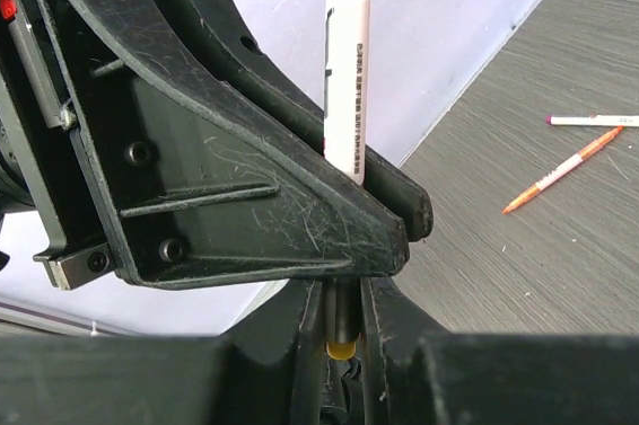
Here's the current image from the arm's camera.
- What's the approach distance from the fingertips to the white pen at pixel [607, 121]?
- 26.0 centimeters
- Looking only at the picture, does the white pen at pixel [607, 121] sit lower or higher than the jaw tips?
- higher
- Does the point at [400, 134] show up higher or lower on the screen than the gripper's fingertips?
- higher
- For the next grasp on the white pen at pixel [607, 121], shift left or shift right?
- right
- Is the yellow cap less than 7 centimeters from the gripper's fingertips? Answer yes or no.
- yes
